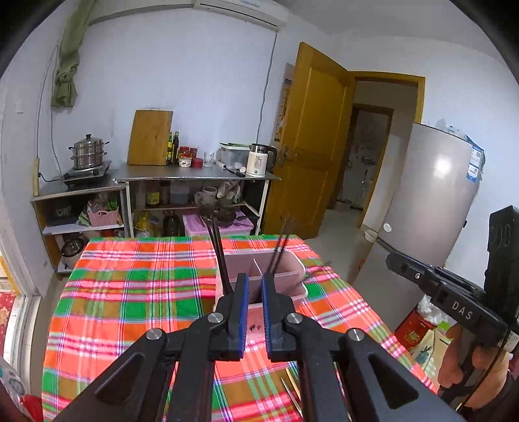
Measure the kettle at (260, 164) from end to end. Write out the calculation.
Physical size: about 24.1 cm
Endpoints: (259, 177), (264, 144)
Apparent size = sqrt((264 - 259)^2 + (177 - 144)^2) = 33 px
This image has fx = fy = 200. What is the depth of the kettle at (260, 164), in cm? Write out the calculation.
Depth = focal length * physical size / apparent size = 200 * 24.1 / 33 = 146.1 cm
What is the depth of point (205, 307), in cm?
37.7
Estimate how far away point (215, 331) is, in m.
0.073
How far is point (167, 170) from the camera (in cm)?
125.6
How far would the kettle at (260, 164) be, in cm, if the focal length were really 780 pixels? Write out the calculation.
Depth = focal length * physical size / apparent size = 780 * 24.1 / 33 = 569.6 cm
